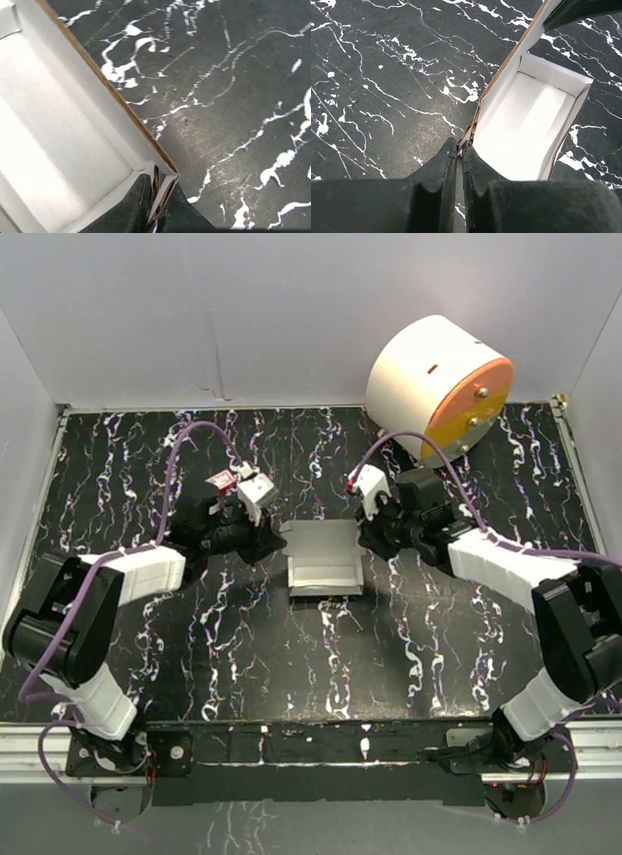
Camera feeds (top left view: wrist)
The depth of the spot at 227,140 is 21.7 centimetres.
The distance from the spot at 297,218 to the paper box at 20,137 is 18.0 centimetres.
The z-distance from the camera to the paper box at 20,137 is 20.9 centimetres.
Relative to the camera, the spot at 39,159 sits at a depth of 20.9 centimetres.
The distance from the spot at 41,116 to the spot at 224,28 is 12.8 centimetres.
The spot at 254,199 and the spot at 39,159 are 13.6 centimetres apart.
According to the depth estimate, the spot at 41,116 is 21.2 centimetres from the camera.
